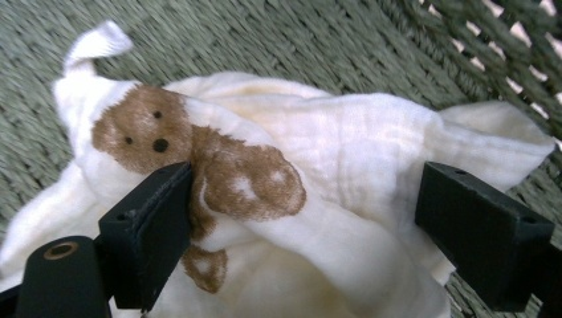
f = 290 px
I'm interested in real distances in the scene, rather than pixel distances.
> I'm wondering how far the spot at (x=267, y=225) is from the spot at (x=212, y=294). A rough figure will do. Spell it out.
Three centimetres.
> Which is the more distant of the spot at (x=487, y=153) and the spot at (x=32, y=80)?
The spot at (x=32, y=80).
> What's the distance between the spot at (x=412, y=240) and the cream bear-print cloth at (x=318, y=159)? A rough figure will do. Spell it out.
Four centimetres.
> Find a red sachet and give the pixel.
Not in the image.
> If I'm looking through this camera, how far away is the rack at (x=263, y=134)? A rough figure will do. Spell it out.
Not in frame.
